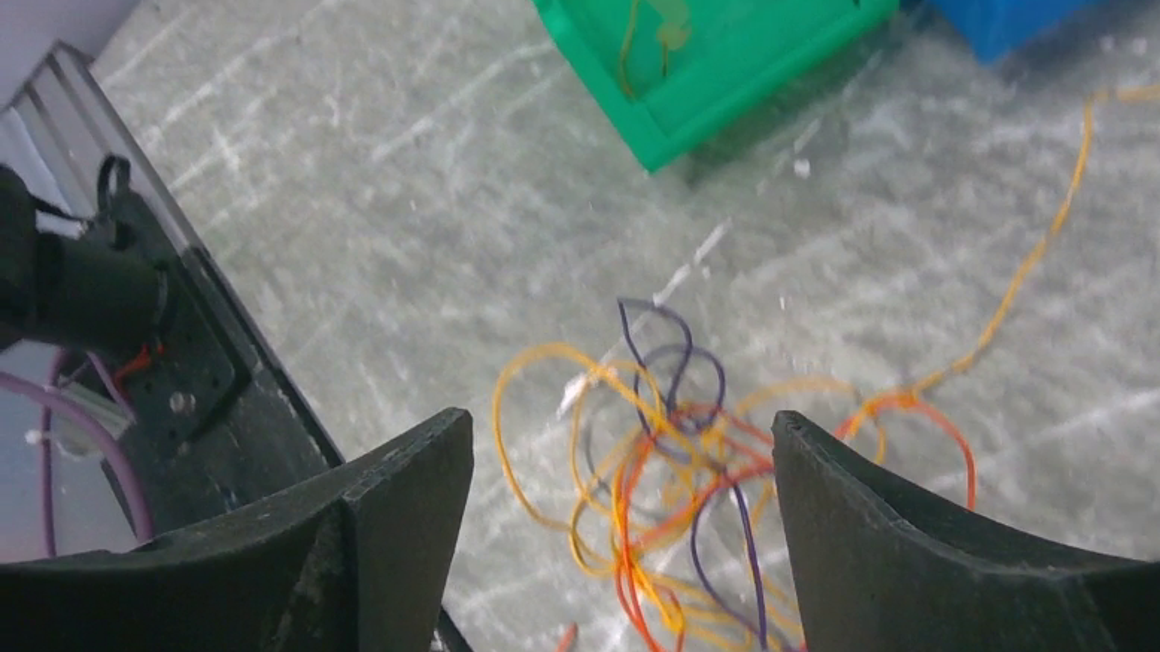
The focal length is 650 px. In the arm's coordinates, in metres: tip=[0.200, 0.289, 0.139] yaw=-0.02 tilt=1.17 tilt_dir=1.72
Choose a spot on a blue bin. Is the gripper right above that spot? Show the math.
Blue bin: at (989, 24)
Going straight down, the gripper lands at: (742, 464)
Offset right in the picture ≈ 0.103 m
Offset up in the picture ≈ 0.144 m
Picture right, in the arm's axes = (cos(yaw), sin(yaw)) = (cos(-0.02), sin(-0.02)) = (1.000, -0.020)
Picture up, in the arm's axes = (-sin(yaw), cos(yaw)) = (0.020, 1.000)
Move = offset right × picture right + offset up × picture up = 0.103 × (1.000, -0.020) + 0.144 × (0.020, 1.000) = (0.106, 0.142) m
New position = tip + move = (0.200, 0.289) + (0.106, 0.142) = (0.306, 0.431) m
Length of the move = √(0.106² + 0.142²) = 0.177 m
Lined up (within 0.02 m)? 0.177 ≥ 0.02, so no
